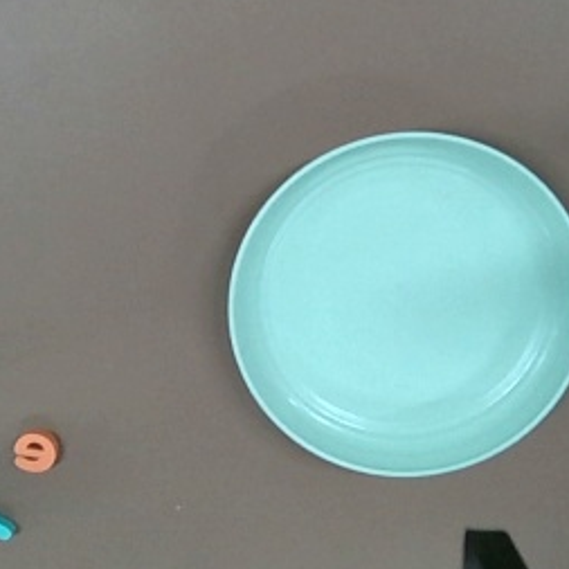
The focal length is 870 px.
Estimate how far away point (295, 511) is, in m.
0.535
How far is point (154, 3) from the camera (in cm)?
46.9
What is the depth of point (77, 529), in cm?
54.3
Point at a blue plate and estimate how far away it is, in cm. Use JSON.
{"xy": [410, 295], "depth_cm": 49.9}
